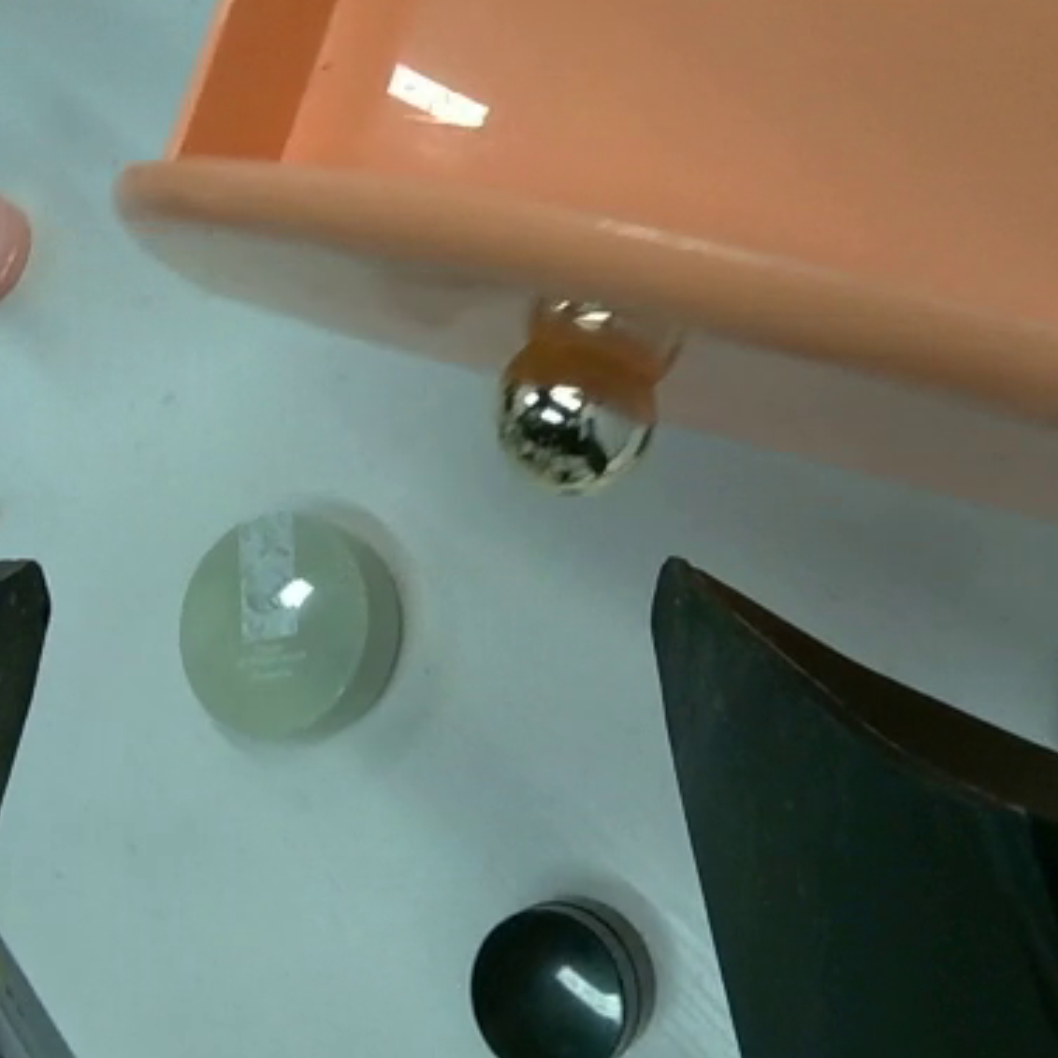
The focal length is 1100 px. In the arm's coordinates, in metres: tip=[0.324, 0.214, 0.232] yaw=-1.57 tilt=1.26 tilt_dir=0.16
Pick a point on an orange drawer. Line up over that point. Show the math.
Orange drawer: at (759, 60)
Going straight down, the gripper lands at: (678, 733)
Error right in the picture: about 0.058 m
Error up in the picture: about 0.090 m
Picture right, in the arm's axes = (cos(yaw), sin(yaw)) = (cos(-1.57), sin(-1.57)) = (0.001, -1.000)
Picture up, in the arm's axes = (-sin(yaw), cos(yaw)) = (1.000, 0.001)
Move = error right * picture right + error up * picture up = 0.058 * (0.001, -1.000) + 0.090 * (1.000, 0.001) = (0.090, -0.058) m
New position = tip + move = (0.324, 0.214) + (0.090, -0.058) = (0.414, 0.156) m
Length of the move = sqrt(0.090^2 + (-0.058)^2) = 0.107 m
Lined up before moving (within 0.02 m)? 0.107 >= 0.02, so no
